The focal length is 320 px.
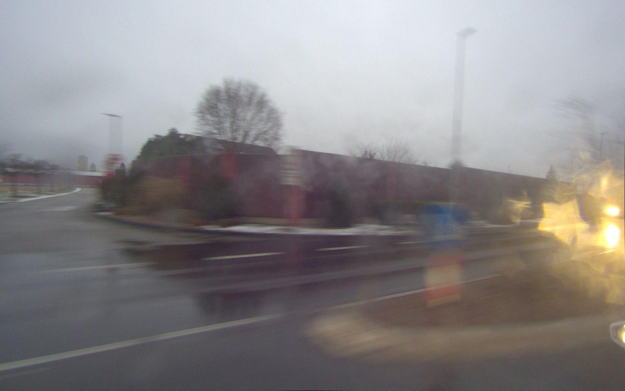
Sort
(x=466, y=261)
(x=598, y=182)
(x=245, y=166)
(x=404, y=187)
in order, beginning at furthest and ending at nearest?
1. (x=404, y=187)
2. (x=245, y=166)
3. (x=598, y=182)
4. (x=466, y=261)

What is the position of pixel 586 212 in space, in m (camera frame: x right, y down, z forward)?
(5.92, 0.30, 7.00)

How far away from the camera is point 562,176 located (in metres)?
7.00

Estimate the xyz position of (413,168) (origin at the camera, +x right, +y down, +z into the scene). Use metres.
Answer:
(5.58, -1.57, 18.13)

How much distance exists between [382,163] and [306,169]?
15.7 feet

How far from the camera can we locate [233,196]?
12.9 m

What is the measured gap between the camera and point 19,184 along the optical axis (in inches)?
1037

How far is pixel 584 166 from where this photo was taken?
6805 millimetres

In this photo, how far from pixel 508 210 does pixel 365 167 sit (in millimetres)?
13073

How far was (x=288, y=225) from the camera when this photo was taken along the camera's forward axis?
480 inches

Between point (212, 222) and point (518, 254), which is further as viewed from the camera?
point (212, 222)

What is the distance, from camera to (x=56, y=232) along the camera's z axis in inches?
391

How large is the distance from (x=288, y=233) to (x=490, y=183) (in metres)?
14.3

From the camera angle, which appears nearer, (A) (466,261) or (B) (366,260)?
(A) (466,261)

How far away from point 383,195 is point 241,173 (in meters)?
7.38

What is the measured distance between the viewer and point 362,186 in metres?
15.9

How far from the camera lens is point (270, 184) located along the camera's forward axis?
1365 centimetres

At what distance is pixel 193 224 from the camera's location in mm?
11835

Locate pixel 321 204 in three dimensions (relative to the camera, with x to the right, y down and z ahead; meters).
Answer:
(0.31, 0.28, 14.30)

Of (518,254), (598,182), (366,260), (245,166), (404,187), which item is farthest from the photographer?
(404,187)

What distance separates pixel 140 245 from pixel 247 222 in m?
5.80

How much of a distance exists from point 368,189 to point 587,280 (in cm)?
1108

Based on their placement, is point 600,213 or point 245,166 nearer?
point 600,213
